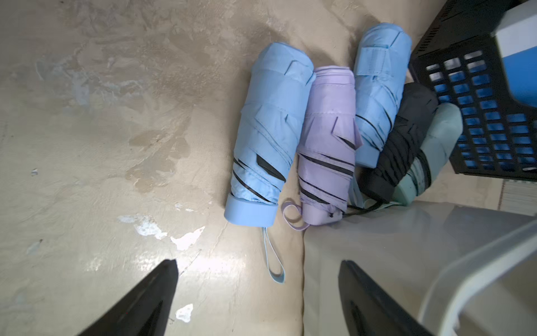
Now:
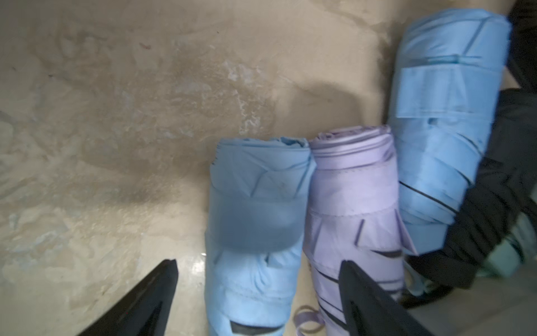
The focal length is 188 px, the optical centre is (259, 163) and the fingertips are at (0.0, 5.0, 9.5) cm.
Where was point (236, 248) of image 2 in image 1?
[270, 106]
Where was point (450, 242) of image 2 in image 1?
[379, 166]
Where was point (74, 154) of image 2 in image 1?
[164, 33]
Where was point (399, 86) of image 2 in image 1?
[359, 58]
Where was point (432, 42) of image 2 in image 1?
[376, 37]
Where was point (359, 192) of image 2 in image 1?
[337, 99]
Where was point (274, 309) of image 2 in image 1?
[283, 160]
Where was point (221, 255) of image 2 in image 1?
[261, 107]
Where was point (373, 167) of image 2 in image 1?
[345, 86]
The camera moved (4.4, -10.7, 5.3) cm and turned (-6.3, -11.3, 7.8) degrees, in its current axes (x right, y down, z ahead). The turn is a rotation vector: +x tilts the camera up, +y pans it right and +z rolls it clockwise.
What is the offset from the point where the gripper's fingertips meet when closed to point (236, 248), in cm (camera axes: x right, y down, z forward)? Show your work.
In image 1: (270, 106)
Lens distortion: small
With the camera's turn undone = (270, 106) rotated by (6.3, 11.3, -7.8) degrees = (299, 77)
Disparity in y = 77 − 248 = -171 px
Pixels from centre = 77 − 163 = -86 px
Depth = (focal length × move down − pixels from centre × move ahead) ÷ disparity = (188 × (-10.7) − (-86) × 5.3) ÷ (-171) = (-2011.6 − (-455.8)) ÷ (-171) = -1555.8 ÷ (-171) = 9.1 cm
Right of the camera ≈ -1.1 cm
Down from the camera ≈ 3.9 cm
From the fingertips = (right, down, depth) − fingertips = (-1.1, 3.9, 9.1) − (0.0, 5.0, 9.5) = (-1.1, -1.1, -0.4) cm
If I closed now, would that point be between the fingertips? maybe
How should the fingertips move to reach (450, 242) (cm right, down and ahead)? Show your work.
In image 1: (379, 166)
Lens distortion: small
With the camera's turn undone = (379, 166) rotated by (6.3, 11.3, -7.8) degrees = (439, 122)
Disparity in y = 122 − 242 = -120 px
Pixels from centre = 122 − 163 = -41 px
Depth = (focal length × move down − pixels from centre × move ahead) ÷ disparity = (188 × (-10.7) − (-41) × 5.3) ÷ (-120) = (-2011.6 − (-217.3)) ÷ (-120) = -1794.3 ÷ (-120) = 15.0 cm
Right of the camera ≈ 15.2 cm
Down from the camera ≈ 5.9 cm
From the fingertips = (right, down, depth) − fingertips = (15.2, 5.9, 15.0) − (0.0, 5.0, 9.5) = (15.2, 0.9, 5.5) cm
If I closed now, would that point be between the fingertips? no
